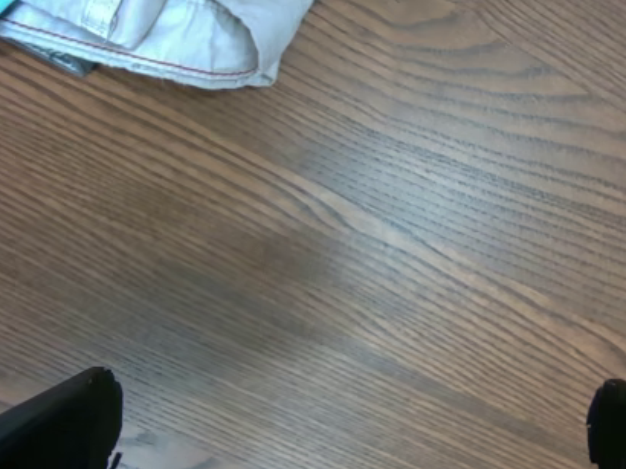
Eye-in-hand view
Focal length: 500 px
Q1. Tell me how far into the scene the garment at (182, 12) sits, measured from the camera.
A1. about 21.2 cm

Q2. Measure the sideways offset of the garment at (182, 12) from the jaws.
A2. left by 7.6 cm

